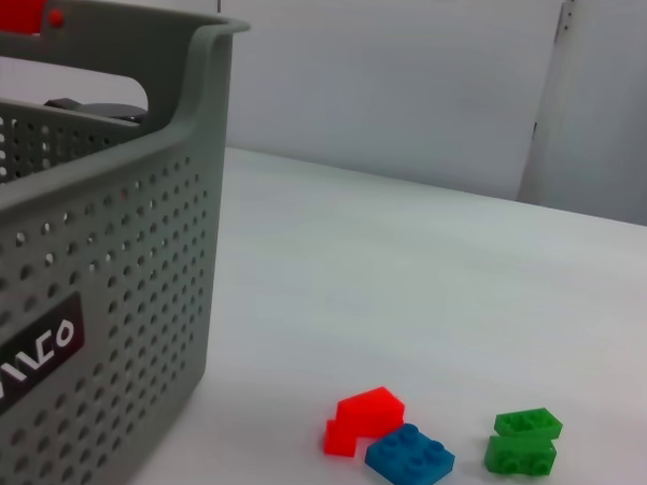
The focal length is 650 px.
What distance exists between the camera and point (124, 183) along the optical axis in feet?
0.750

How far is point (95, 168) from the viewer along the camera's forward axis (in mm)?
198

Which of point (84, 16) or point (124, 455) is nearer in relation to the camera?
point (124, 455)

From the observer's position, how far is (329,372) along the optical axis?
395 millimetres

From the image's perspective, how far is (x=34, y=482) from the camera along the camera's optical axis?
210 mm

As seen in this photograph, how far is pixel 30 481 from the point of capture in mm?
208

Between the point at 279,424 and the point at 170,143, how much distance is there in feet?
0.565

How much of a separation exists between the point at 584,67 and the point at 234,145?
1.434 feet

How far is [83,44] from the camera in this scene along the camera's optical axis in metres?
0.361

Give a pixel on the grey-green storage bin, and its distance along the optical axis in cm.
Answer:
(142, 255), 25.2 cm

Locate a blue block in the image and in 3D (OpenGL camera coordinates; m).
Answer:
(410, 458), at (0.041, -0.103, -0.313)

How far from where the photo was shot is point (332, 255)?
565mm

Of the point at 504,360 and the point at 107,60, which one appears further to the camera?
the point at 504,360

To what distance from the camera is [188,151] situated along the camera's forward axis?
275mm

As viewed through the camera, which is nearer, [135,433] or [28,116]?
[135,433]

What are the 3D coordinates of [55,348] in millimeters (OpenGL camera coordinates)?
(-84, -34, -207)

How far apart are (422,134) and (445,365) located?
1.501 ft

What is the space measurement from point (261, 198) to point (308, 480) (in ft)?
1.356

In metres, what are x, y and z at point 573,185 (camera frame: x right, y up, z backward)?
(0.306, 0.070, -0.813)
